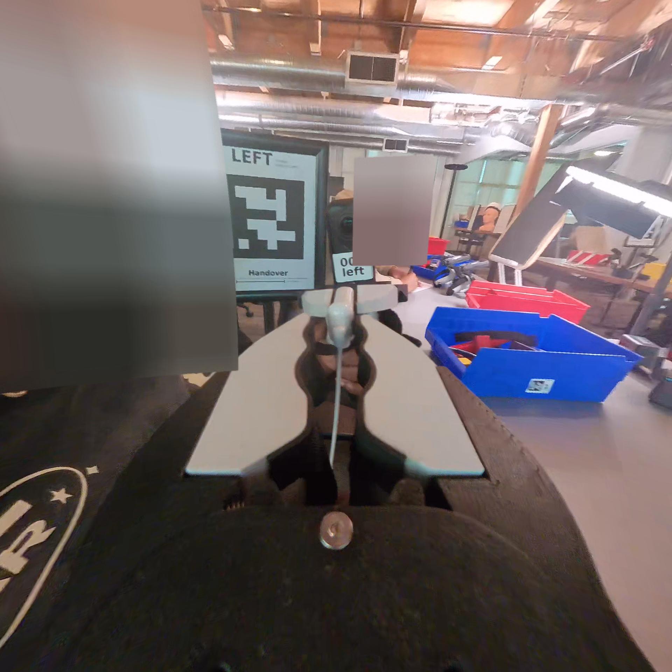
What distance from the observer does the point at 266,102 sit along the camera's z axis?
459.6 centimetres

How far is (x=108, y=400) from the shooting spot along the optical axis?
9.43 inches

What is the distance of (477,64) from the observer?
402.2 centimetres

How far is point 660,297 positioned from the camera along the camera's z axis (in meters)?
0.765

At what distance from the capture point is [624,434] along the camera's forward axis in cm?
44.3

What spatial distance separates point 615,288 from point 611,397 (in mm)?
2310

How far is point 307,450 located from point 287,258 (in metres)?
0.572

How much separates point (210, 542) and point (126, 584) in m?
0.012

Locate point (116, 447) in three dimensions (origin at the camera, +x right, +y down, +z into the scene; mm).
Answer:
(-178, 91, 229)

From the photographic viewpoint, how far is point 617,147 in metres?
4.590

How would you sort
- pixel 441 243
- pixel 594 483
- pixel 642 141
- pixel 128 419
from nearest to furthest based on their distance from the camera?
pixel 128 419, pixel 594 483, pixel 441 243, pixel 642 141

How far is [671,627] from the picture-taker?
23.0 centimetres

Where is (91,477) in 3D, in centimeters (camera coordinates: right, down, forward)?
(-17.9, 10.4, 20.7)

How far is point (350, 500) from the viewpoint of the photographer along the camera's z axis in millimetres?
329

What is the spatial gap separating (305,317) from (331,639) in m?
0.098

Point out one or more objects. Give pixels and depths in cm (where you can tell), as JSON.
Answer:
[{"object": "red bin", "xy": [523, 298]}, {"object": "blue bin", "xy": [509, 371], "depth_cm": 47.5}, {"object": "plug", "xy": [338, 322], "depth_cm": 13.7}, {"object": "grey table", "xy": [581, 473], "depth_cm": 36.8}]

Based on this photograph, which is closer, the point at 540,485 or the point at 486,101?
the point at 540,485

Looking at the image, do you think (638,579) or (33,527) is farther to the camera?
(638,579)
